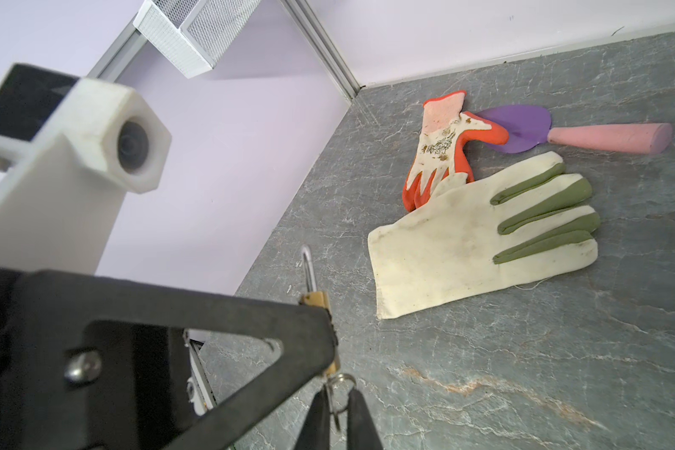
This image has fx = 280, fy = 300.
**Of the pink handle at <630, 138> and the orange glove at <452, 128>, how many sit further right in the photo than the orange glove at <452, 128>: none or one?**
one

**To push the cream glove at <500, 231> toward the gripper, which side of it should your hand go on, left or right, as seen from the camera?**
right

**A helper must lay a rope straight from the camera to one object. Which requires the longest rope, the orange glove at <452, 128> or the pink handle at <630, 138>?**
the orange glove

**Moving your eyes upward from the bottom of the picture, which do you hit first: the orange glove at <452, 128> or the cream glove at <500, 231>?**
the cream glove

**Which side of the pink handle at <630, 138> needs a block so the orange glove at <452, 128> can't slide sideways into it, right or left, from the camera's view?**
left

